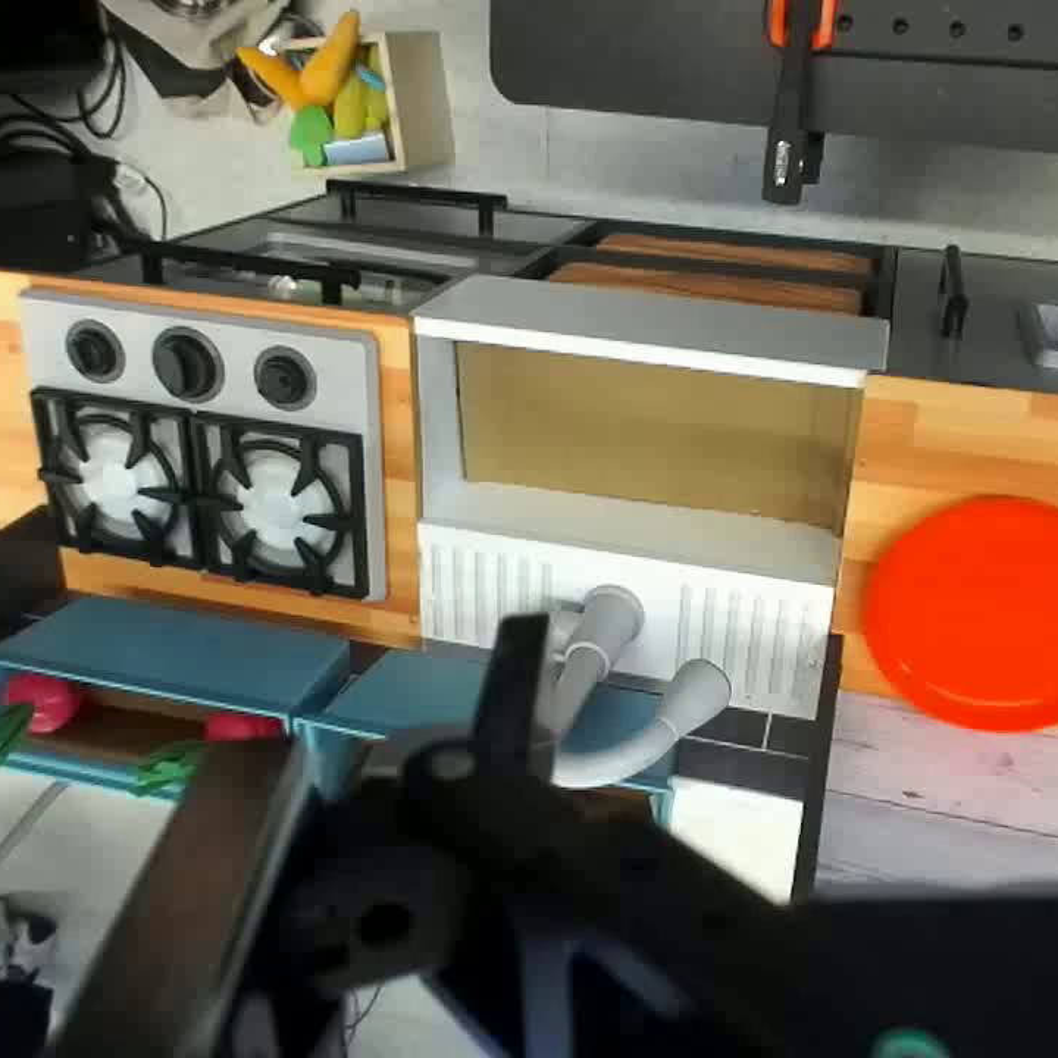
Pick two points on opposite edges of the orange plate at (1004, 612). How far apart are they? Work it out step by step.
Physical span ≈ 17.6 cm
Edges: (979, 731), (1022, 497)
Apparent span = √((1022 - 979)² + (731 - 497)²) = 238 px
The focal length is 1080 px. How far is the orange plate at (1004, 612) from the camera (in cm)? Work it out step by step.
Depth = focal length × physical span / apparent span = 1080 × 17.6 / 238 = 79.9 cm
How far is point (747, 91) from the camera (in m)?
0.55
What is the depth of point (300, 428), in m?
0.86
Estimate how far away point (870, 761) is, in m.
0.80
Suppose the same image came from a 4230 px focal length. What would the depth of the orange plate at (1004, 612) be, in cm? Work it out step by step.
Depth = focal length × physical span / apparent span = 4230 × 17.6 / 238 = 312.8 cm
